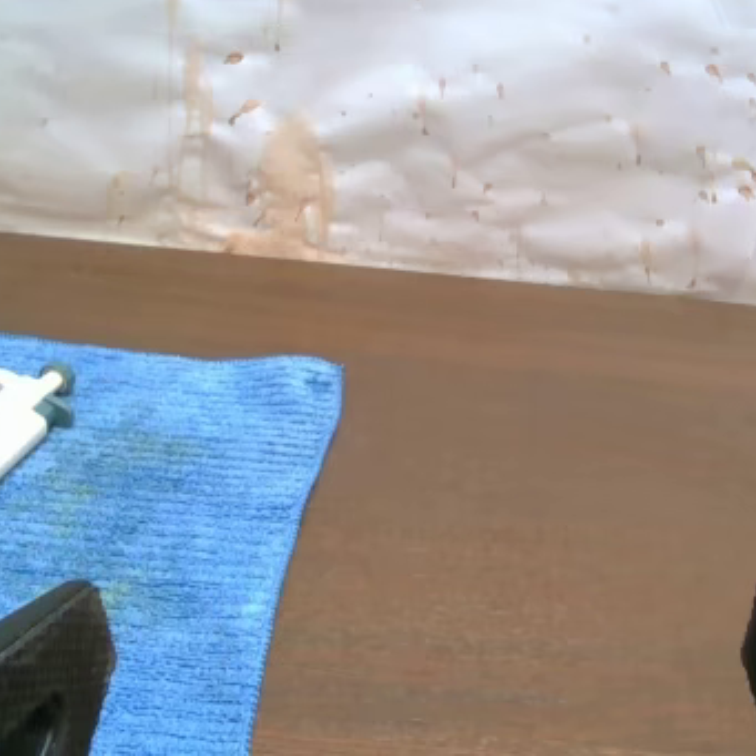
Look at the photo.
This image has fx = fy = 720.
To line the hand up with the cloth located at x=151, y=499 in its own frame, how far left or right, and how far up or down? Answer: left by 0.137 meters / down by 0.140 meters
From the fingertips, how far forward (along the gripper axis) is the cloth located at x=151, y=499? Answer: 0.199 meters
